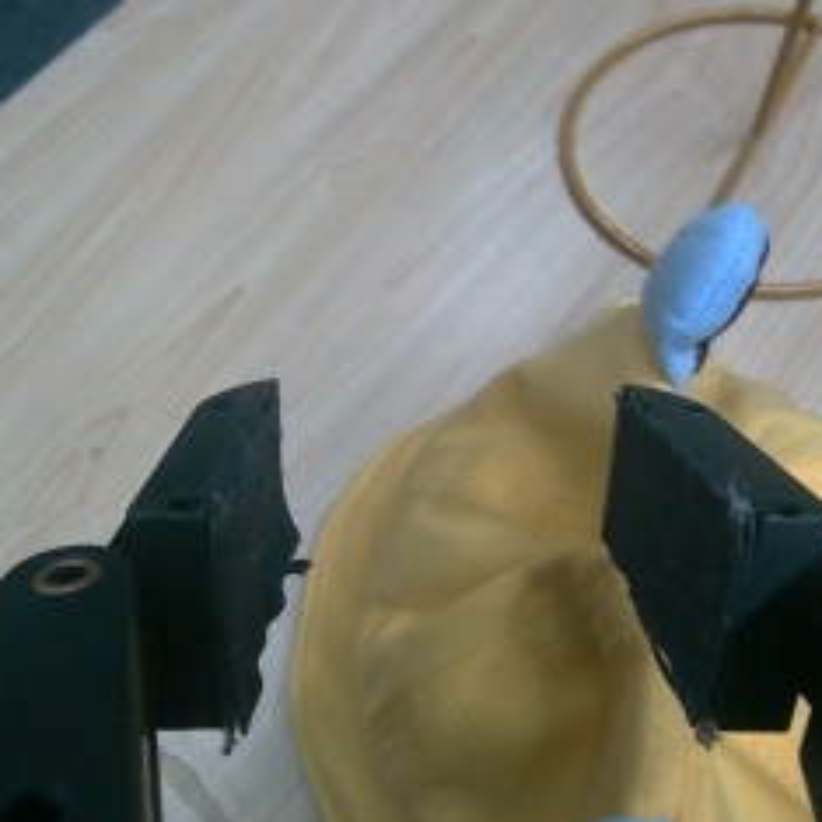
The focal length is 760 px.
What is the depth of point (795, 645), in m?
0.075
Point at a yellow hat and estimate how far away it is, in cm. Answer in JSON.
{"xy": [494, 722], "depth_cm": 15.8}
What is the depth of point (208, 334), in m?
0.325
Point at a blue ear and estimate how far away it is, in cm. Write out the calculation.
Location: (704, 271)
Endpoints: (654, 347), (750, 210)
Apparent size = √((750 - 654)² + (347 - 210)²) = 167 px
Actual size ≈ 3.1 cm
Distance = focal length × actual size / apparent size = 760 × 3.1 / 167 = 14.1 cm
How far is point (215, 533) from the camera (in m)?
0.074
